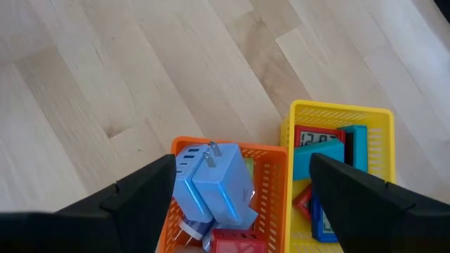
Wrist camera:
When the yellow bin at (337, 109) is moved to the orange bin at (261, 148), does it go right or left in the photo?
Left.
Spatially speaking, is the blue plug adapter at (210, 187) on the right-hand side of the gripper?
Nope.
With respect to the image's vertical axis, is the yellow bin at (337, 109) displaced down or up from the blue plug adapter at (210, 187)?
Up.
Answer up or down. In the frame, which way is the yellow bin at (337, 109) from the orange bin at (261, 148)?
Up.
